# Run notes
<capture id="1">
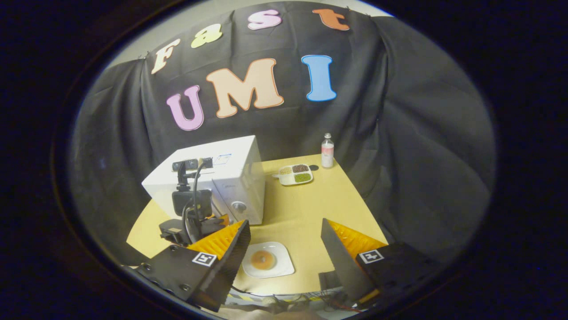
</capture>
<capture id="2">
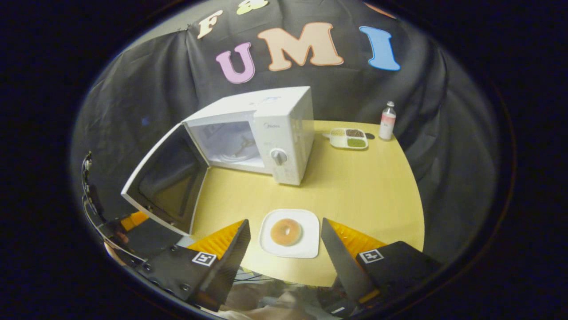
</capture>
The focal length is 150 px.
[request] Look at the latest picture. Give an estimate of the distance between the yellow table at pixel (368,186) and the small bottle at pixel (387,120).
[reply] Around 32.7 centimetres.
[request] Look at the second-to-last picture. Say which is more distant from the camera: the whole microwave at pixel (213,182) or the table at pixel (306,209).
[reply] The table is further away.
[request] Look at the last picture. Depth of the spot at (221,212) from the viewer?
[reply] Looks like 38.9 centimetres.
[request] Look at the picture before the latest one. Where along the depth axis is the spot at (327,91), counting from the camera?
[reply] Close to 59.9 centimetres.
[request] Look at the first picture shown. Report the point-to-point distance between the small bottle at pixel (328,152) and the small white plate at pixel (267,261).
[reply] It comes to 55.9 centimetres.
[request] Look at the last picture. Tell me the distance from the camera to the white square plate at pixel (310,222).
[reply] It's roughly 31.3 centimetres from the lens.
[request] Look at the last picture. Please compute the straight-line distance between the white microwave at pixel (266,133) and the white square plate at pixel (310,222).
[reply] Approximately 25.8 centimetres.
